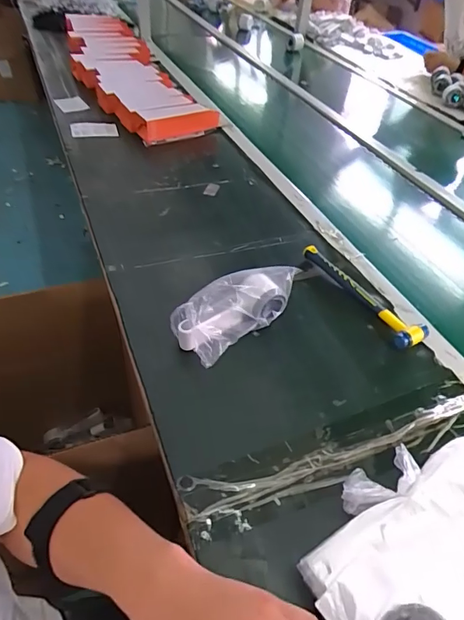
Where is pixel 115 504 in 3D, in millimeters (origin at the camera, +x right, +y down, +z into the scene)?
(-101, 168, 374)

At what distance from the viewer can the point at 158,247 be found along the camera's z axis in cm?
77.8

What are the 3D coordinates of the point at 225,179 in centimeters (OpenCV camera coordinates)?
(-1.5, -28.9, 96.0)

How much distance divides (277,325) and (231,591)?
0.402 m

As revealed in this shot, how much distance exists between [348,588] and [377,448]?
17.4 cm

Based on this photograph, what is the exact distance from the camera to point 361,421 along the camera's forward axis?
53.7 cm

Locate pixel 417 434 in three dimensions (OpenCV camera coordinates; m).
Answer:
(0.221, 0.149, 0.516)

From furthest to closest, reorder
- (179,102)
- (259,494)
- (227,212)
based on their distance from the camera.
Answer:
(179,102)
(227,212)
(259,494)

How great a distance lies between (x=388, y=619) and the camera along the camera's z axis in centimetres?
29.6

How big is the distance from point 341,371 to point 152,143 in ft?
2.545

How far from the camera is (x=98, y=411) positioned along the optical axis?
1.128 m

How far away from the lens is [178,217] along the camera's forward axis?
2.706ft

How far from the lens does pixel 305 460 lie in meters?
0.493

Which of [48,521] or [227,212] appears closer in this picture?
[48,521]

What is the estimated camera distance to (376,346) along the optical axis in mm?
629

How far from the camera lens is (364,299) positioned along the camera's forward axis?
685 mm

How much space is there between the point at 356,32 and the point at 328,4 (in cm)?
65.2

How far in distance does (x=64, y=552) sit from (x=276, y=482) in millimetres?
223

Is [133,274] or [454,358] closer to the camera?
[454,358]

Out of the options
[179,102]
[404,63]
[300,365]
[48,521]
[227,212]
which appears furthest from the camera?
[404,63]

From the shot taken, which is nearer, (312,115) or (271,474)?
(271,474)

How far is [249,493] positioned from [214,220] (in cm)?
51.3

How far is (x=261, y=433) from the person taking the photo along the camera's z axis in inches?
20.41
